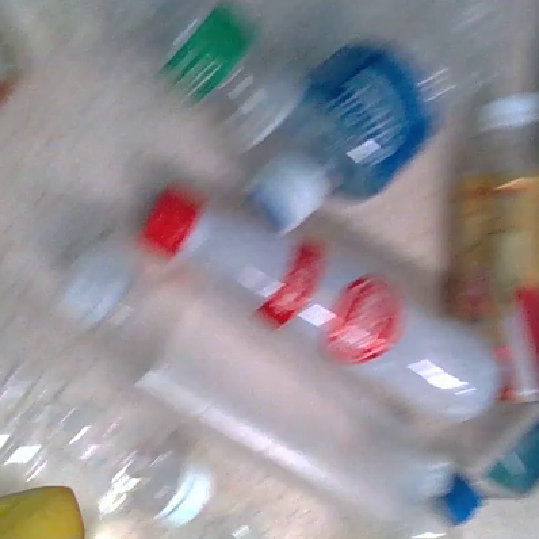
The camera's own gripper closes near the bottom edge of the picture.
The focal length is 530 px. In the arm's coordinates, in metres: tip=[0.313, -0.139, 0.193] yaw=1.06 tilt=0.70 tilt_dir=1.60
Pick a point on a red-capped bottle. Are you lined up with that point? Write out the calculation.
Red-capped bottle: pixel (318, 312)
Spot straight below the gripper: (97, 355)
Error right in the image: about 0.088 m
Error up in the image: about 0.019 m
Image right, in the arm's axes = (cos(yaw), sin(yaw)) = (cos(1.06), sin(1.06)) = (0.489, 0.872)
Image up, in the arm's axes = (-sin(yaw), cos(yaw)) = (-0.872, 0.489)
Move = error right * image right + error up * image up = 0.088 * (0.489, 0.872) + 0.019 * (-0.872, 0.489) = (0.026, 0.086) m
Target = tip + move = (0.313, -0.139) + (0.026, 0.086) = (0.339, -0.053) m
Distance to move = sqrt(0.026^2 + 0.086^2) = 0.090 m
Lined up (within 0.02 m)? 0.090 >= 0.02, so no
